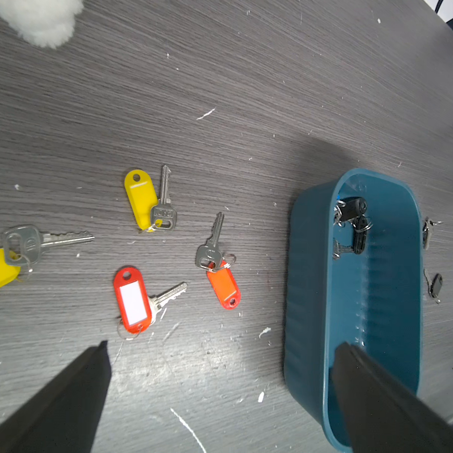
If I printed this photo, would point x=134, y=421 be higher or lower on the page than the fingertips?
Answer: lower
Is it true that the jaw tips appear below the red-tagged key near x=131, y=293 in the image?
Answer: yes
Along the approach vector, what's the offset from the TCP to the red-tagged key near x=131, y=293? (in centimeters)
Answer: about 9.1 centimeters
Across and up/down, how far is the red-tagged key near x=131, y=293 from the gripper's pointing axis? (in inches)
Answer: 2.6 inches left; 2.0 inches down
